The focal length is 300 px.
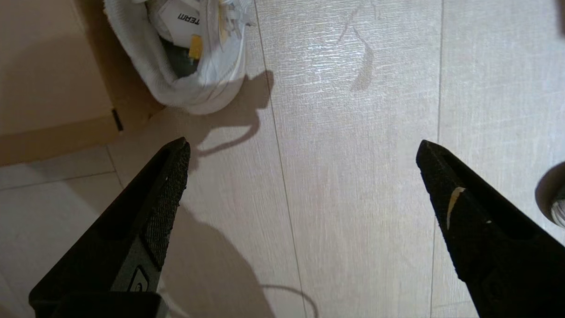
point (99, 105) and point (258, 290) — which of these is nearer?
point (99, 105)

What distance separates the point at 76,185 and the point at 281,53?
294 millimetres

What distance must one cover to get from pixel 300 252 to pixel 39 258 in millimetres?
353

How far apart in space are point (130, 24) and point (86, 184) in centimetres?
24.4

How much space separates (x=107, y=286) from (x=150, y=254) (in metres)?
0.018

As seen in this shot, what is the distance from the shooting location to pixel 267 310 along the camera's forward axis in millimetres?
452

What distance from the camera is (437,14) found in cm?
32.0

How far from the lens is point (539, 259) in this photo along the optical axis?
0.066m

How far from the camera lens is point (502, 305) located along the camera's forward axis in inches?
2.81

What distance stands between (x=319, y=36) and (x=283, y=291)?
35.0 centimetres

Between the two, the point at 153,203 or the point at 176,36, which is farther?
the point at 176,36

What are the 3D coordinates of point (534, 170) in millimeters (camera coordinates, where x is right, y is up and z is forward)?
(330, -16, 393)

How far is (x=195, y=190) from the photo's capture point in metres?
0.375

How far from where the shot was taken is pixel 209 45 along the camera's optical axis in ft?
0.687

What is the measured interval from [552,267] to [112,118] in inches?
9.97

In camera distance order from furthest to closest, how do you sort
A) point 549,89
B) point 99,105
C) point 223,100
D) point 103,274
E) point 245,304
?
point 245,304 → point 549,89 → point 223,100 → point 99,105 → point 103,274

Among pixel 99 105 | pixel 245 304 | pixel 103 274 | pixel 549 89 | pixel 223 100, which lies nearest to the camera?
pixel 103 274

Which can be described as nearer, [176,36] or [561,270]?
[561,270]

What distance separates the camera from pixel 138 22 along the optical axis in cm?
21.2

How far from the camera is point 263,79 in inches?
13.12

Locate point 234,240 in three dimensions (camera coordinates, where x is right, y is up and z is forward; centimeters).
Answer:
(-6.6, -11.1, 40.5)

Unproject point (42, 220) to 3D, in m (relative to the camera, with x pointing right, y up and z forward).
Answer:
(-0.308, -0.079, 0.377)

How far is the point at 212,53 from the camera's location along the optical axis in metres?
0.215
